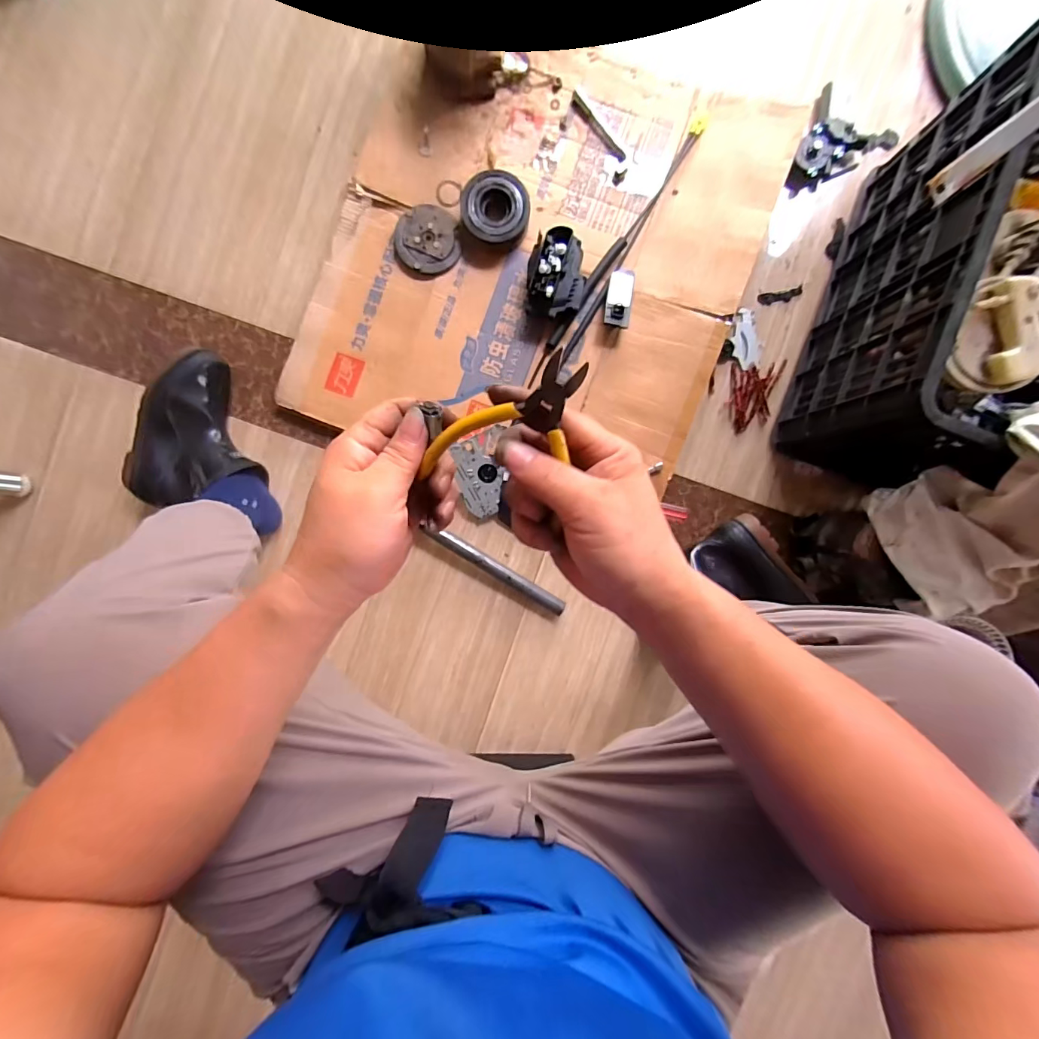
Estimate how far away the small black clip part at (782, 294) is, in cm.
73.5
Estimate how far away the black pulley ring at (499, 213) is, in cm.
69.8
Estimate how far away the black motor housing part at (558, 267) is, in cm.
68.5
